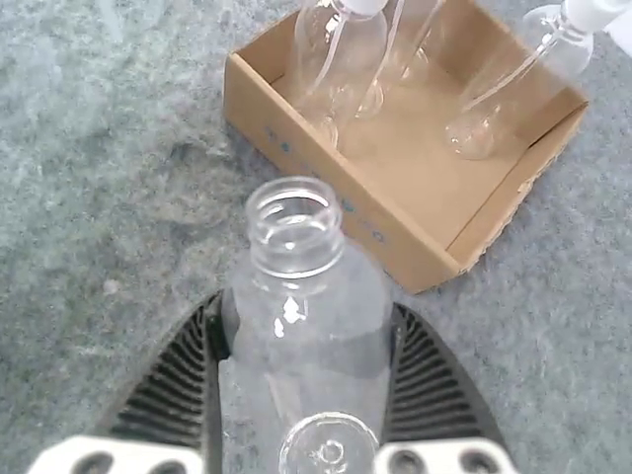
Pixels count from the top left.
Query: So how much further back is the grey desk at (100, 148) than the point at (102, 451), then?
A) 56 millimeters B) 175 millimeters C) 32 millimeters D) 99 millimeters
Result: B
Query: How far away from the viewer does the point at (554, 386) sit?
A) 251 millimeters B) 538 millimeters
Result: A
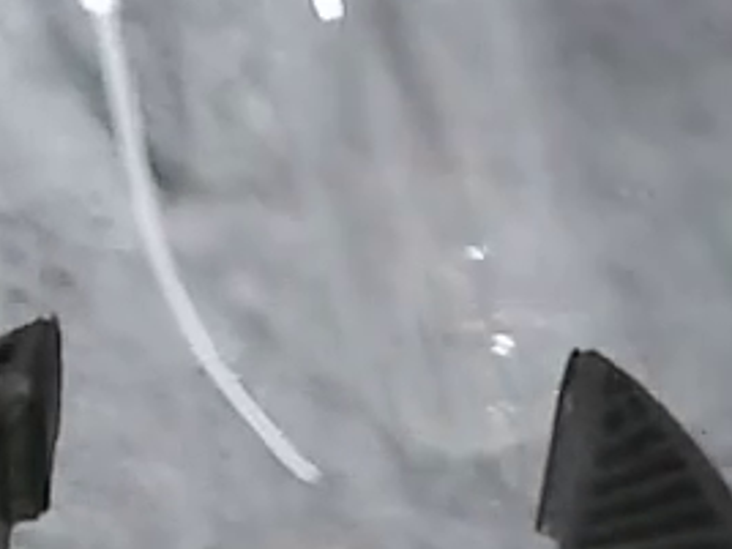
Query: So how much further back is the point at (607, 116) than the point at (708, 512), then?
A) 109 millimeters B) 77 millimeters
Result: A
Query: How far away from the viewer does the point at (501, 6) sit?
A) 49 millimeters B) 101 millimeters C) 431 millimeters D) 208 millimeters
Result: D
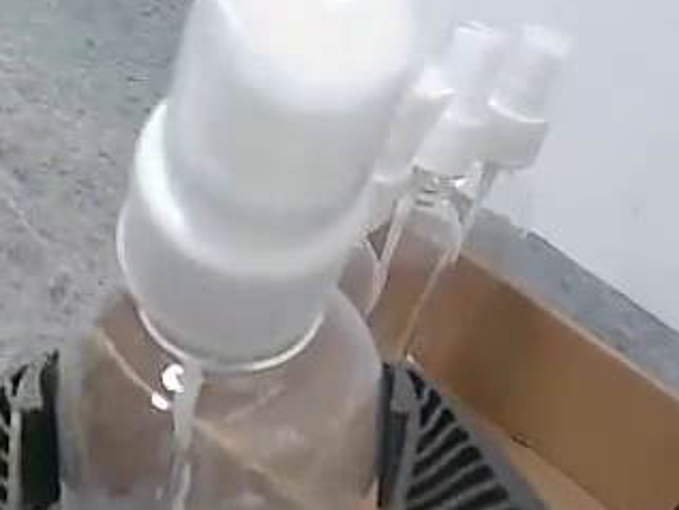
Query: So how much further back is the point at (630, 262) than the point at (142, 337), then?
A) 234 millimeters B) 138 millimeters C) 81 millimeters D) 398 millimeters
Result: D
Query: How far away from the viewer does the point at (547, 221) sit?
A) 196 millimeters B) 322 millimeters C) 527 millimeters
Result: C
